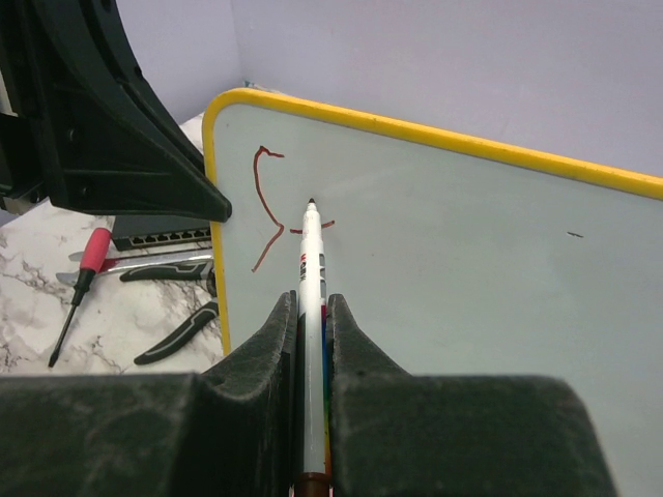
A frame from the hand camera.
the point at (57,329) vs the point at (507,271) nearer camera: The point at (507,271)
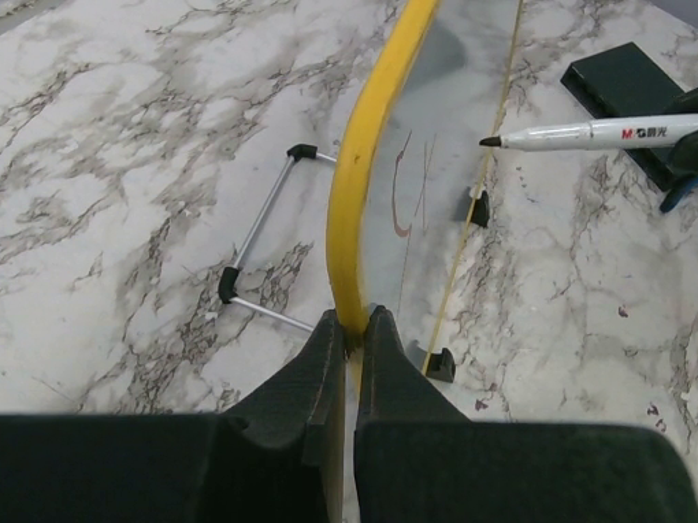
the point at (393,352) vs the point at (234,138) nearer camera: The point at (393,352)
